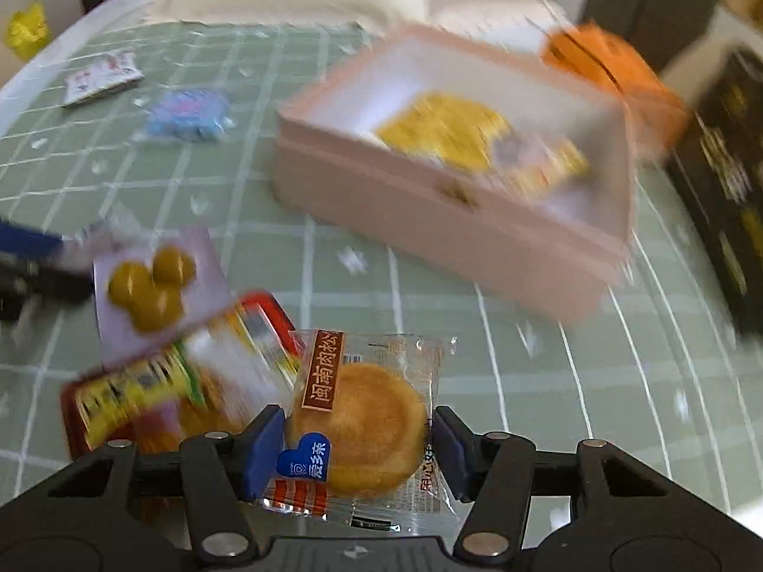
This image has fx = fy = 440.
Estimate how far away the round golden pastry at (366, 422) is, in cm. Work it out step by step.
Real size ~ 3.4 cm
Opposite edges: (329, 458), (407, 383)
Size in pixels = sqrt((407 - 329)**2 + (458 - 383)**2) = 108 px
Distance from the camera = focal length * real size / size in pixels = 440 * 3.4 / 108 = 13.9 cm
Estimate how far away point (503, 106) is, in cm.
32.7
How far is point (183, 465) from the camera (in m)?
0.078
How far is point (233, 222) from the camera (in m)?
0.259
